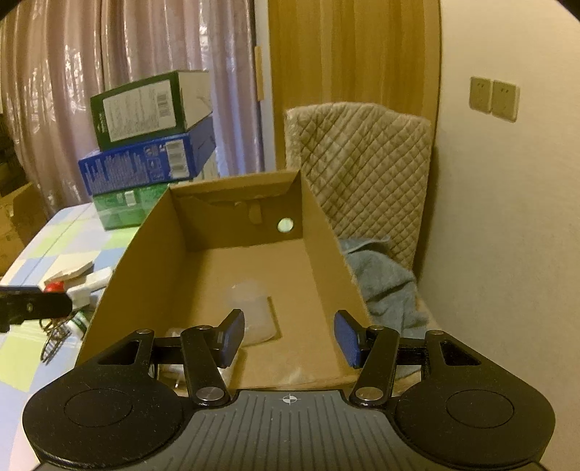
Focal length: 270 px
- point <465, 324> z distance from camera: 67.7 centimetres
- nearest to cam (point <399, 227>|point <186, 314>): point <186, 314>
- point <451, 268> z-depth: 74.0 centimetres
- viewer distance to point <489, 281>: 57.1 centimetres
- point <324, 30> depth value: 51.2 centimetres
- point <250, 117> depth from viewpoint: 135.4 centimetres
